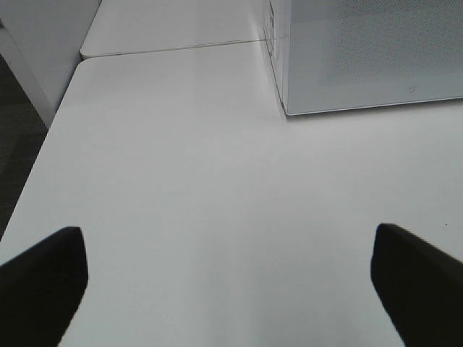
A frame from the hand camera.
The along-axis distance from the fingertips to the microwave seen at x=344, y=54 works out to 36 cm.
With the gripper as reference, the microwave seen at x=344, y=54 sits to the right.
